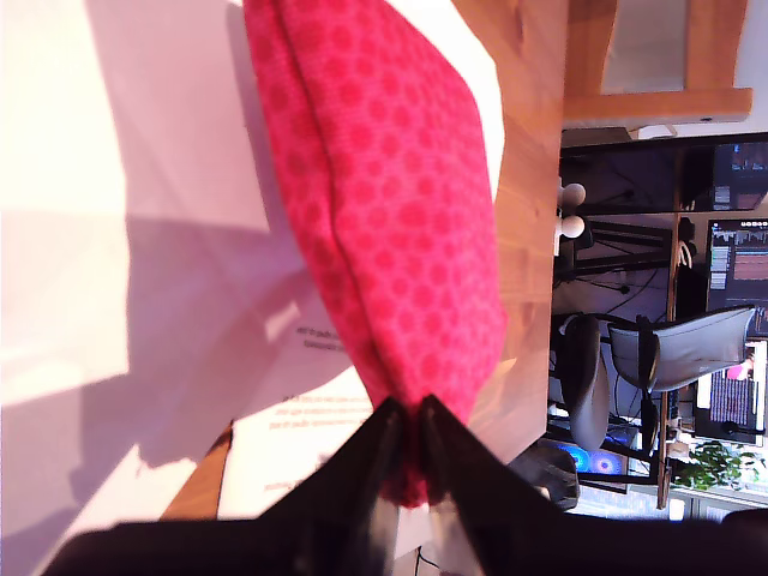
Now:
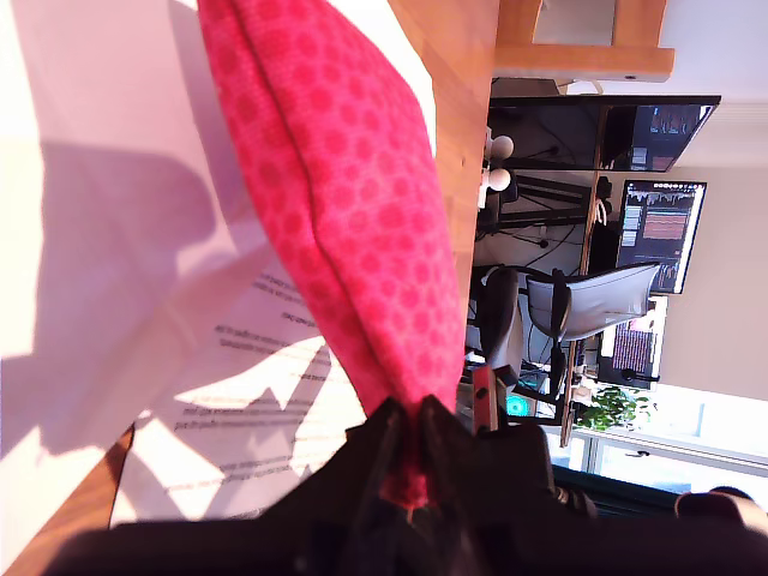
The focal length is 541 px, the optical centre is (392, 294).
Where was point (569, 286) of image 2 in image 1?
[656, 333]
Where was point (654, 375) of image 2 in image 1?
[759, 427]
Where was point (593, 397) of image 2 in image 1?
[691, 453]
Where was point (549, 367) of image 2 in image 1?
[639, 421]
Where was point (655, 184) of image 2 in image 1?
[742, 222]
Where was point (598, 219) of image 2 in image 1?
[682, 261]
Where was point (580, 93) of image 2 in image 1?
[652, 136]
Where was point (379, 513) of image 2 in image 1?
on the gripper
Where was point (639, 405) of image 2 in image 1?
[743, 461]
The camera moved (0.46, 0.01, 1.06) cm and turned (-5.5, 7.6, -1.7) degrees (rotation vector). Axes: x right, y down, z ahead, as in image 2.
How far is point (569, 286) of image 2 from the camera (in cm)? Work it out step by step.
Match in image 1: (656, 333)
Lens distortion: small
Without the rotation = (656, 333) rotated by (5.5, -7.6, 1.7) degrees = (571, 287)
Disparity in x = 571 − 569 = 2 px, too small to triangulate
Estimated depth ≈ 239.7 cm
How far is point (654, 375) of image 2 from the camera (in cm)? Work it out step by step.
Match in image 1: (759, 427)
Lens distortion: small
Without the rotation = (759, 427) rotated by (5.5, -7.6, 1.7) degrees = (654, 374)
Disparity in y = 374 − 375 = -1 px, too small to triangulate
Estimated depth ≈ 328.2 cm
